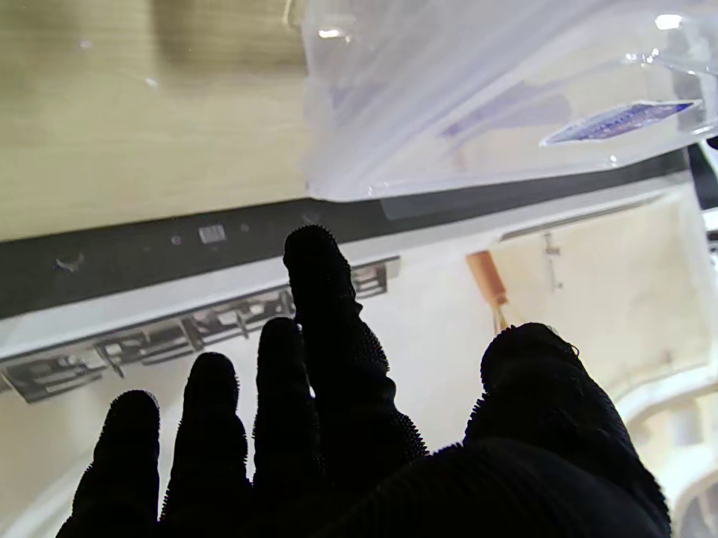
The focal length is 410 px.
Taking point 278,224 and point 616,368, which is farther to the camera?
point 616,368

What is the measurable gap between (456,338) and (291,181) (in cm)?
33.6

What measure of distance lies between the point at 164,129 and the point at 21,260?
0.239 m

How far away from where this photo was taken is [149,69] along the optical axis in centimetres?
16.9

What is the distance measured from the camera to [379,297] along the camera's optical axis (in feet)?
1.765

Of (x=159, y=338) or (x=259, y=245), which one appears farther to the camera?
(x=259, y=245)

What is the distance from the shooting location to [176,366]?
0.385 m

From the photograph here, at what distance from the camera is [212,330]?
413 mm

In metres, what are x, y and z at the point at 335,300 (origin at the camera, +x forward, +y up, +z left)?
(0.108, -0.008, 0.007)

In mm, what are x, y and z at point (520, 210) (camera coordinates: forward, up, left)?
(708, 96, -262)

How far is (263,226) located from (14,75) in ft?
1.078

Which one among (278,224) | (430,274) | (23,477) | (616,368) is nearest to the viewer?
(23,477)

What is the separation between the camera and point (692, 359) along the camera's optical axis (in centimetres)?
84.1

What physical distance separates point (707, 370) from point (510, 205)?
533 millimetres

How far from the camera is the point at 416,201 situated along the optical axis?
61.2 cm

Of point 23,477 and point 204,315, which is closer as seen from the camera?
point 23,477

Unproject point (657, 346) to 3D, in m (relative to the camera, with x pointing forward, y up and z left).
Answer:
(0.808, -0.142, -0.539)

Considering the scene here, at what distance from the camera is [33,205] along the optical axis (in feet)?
0.918

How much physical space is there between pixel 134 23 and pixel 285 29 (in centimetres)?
6.0

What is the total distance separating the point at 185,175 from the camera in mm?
309

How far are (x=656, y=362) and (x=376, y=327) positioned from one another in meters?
0.594

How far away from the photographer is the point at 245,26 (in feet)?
0.530

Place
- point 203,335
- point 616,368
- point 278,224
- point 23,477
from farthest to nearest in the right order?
point 616,368
point 278,224
point 203,335
point 23,477
